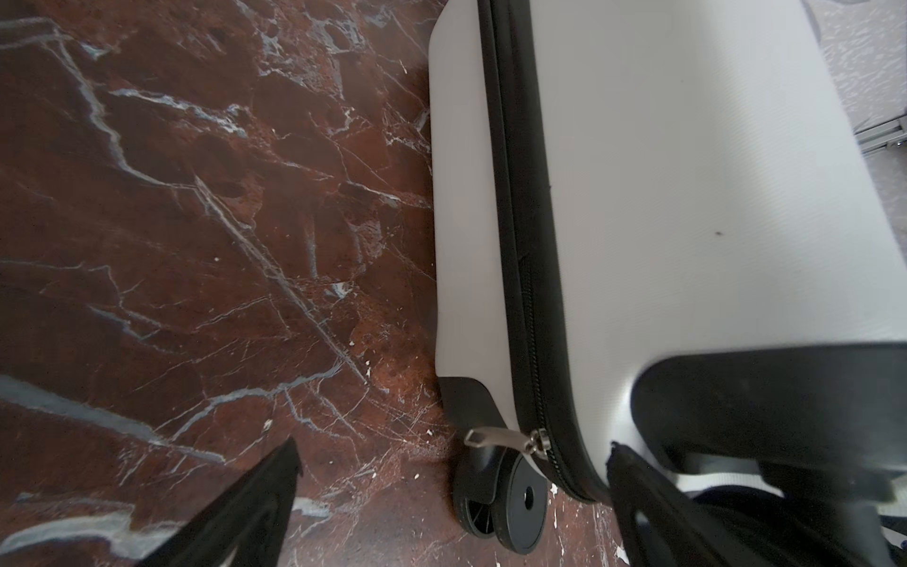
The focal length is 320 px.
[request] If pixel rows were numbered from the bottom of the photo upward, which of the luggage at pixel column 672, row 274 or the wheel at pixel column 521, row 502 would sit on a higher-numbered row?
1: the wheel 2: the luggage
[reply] 2
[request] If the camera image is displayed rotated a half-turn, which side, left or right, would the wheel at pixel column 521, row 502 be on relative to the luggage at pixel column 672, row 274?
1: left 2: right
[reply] 2
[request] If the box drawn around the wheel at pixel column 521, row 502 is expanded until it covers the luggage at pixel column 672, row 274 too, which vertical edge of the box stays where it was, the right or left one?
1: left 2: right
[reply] 1
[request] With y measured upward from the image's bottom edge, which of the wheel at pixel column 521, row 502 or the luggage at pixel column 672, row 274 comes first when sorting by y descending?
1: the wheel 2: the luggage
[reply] 2
